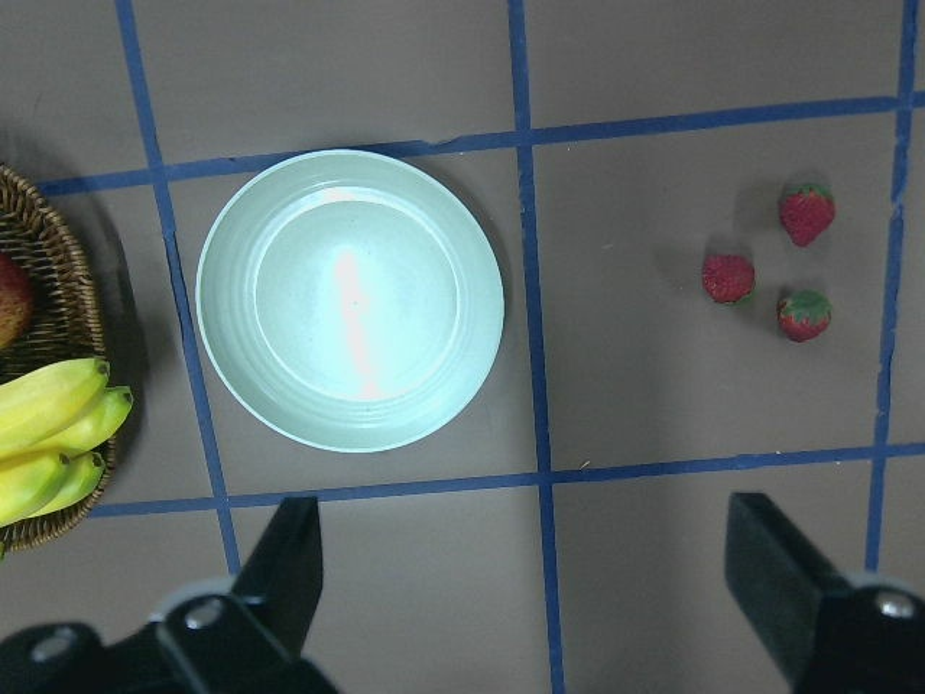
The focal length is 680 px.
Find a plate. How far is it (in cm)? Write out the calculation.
Location: (351, 297)
Edges: (203, 252), (496, 350)
Size in the image = √((496 − 203)² + (350 − 252)²) = 309 px
Actual size ≈ 19.6 cm
Distance = focal length × actual size / size in the image = 680 × 19.6 / 309 = 43.1 cm
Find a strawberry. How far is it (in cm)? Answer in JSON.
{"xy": [807, 206], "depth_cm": 41.1}
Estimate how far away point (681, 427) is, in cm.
47.8
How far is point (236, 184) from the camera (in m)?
0.438
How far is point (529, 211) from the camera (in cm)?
44.1
